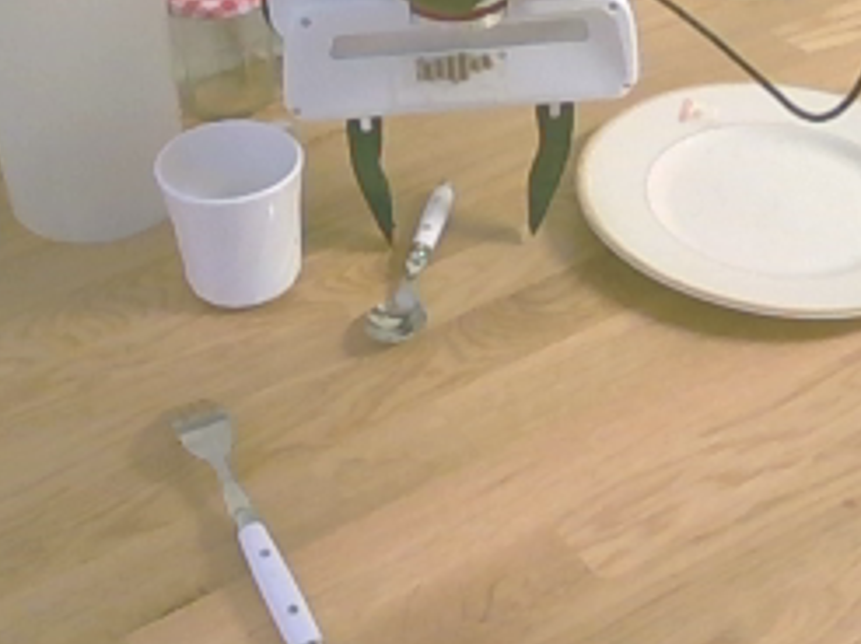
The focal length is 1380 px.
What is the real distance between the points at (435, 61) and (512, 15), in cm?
5.0
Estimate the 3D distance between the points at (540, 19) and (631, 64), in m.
0.06
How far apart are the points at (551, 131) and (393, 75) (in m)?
0.10
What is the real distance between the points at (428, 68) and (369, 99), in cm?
3.8
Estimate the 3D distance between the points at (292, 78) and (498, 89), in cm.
11.5
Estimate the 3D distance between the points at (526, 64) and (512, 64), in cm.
0.8
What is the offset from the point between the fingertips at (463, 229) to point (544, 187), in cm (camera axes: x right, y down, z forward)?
4.8, -2.5, -2.9
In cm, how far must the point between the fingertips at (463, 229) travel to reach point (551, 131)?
9.2
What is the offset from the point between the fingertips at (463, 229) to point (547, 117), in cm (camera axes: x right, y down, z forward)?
4.8, -6.4, -5.8
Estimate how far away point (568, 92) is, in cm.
77.7
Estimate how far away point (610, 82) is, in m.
0.77
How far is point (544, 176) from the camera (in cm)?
81.9
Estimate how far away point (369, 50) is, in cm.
75.7
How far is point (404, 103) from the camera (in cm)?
77.5
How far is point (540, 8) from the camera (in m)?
0.73
